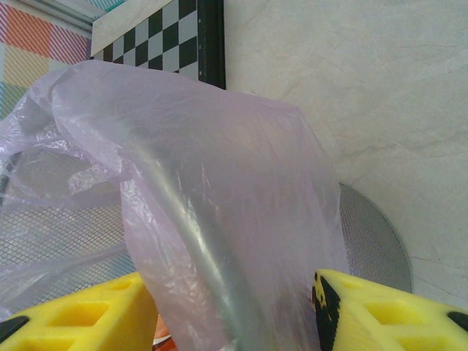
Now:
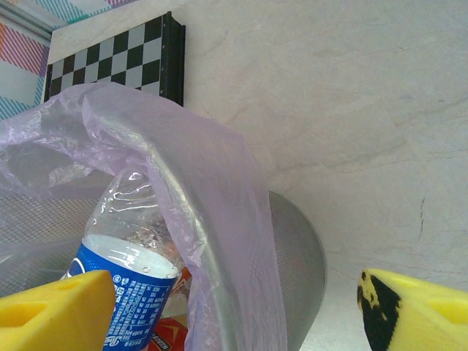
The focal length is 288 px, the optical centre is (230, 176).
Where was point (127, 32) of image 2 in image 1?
[161, 10]
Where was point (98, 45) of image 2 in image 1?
[133, 30]
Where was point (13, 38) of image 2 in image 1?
[58, 35]
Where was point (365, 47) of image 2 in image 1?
out of view
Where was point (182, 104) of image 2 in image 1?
[223, 86]
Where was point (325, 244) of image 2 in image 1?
[409, 248]
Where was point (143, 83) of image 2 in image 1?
[181, 66]
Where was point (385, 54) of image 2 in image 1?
out of view
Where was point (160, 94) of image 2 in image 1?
[199, 76]
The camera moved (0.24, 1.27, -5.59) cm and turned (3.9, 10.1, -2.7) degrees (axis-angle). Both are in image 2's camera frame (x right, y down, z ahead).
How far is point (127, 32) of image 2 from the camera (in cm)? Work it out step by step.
Match in image 1: (161, 10)
Lens distortion: small
Corrected for the turn = (161, 10) rotated by (-3.9, -10.1, 2.7) degrees = (116, 22)
Shift in x = 116 - 127 = -11 px
Pixels from centre = 116 - 230 = -114 px
Depth = (focal length * move right - pixels from centre * move ahead) / shift = (288 * 0.24 - (-114) * (-5.59)) / (-11) = (69.12 - 637.26) / (-11) = -568.14 / (-11) = 51.6 cm
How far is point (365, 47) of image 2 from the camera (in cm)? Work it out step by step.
Match in image 1: out of view, so can't triangulate
Depth by eye ~ 36.0 cm
